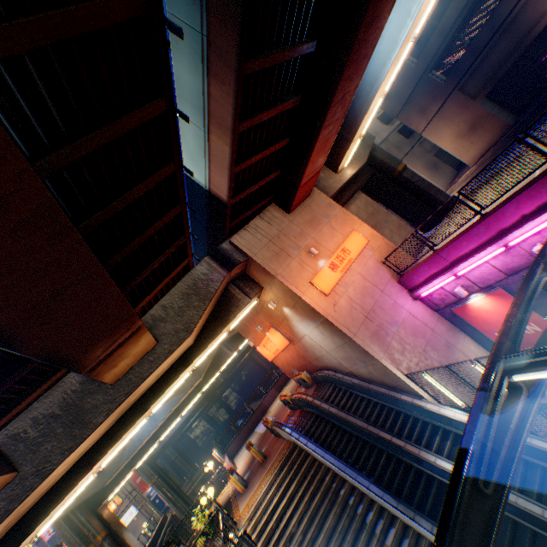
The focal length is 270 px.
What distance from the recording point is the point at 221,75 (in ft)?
25.0

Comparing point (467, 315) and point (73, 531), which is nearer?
point (467, 315)

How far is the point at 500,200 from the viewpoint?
1259 cm

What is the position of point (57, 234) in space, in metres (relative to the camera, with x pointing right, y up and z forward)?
(-3.38, 0.61, 4.28)

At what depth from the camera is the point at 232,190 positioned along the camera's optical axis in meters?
11.8

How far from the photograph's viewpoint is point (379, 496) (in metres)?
9.84

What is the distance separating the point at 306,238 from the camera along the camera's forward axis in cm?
1459

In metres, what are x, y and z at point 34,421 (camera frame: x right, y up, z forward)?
(-8.05, -4.99, 9.21)

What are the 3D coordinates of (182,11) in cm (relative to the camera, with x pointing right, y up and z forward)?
(-234, 674, 704)

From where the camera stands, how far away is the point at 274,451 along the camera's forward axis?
15664 mm

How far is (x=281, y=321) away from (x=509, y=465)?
12858 mm

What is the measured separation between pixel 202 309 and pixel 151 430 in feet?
50.4

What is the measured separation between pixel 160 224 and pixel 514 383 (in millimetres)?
9241

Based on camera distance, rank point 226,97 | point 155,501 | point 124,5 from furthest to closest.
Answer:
1. point 155,501
2. point 226,97
3. point 124,5

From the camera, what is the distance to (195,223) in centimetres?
1497

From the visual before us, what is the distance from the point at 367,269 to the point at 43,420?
14737mm

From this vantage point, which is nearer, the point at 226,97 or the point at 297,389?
the point at 226,97

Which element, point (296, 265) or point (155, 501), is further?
point (155, 501)

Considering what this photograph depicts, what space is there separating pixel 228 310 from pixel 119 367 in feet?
17.6

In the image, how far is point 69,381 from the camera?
9922 millimetres

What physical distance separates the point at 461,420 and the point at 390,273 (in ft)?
23.1

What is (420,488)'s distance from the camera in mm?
10258

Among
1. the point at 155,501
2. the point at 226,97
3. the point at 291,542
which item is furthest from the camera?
the point at 155,501
